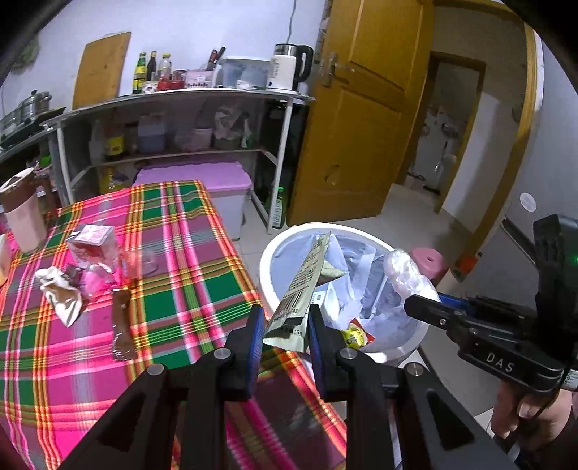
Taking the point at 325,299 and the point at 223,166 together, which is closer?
the point at 325,299

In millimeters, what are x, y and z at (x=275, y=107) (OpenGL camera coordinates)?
(-66, 838, -1085)

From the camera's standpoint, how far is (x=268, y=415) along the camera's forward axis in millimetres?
146

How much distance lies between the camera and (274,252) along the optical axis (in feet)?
0.977

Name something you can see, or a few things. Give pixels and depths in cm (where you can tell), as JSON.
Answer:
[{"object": "crumpled silvery wrapper", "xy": [60, 295]}, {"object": "white bin", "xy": [267, 260], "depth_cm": 27.7}, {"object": "small pink carton", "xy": [95, 244]}, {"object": "brown strip wrapper", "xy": [122, 327], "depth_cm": 16.1}]

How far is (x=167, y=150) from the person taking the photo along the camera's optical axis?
0.945 meters

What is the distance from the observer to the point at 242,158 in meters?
1.262

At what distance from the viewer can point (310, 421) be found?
0.478 ft

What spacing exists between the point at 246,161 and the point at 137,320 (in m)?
1.282

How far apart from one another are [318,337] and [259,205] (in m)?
1.272

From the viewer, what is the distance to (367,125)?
1.041 metres

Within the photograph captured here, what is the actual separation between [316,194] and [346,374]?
1.205 metres

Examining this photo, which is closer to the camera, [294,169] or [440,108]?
[294,169]

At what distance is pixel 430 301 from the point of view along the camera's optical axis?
0.142m

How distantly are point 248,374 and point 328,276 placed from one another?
8.9 centimetres

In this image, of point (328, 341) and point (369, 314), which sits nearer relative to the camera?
point (328, 341)

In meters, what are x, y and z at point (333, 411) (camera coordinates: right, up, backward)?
(0.041, -0.139, -0.156)

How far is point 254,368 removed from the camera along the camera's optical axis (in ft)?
0.252
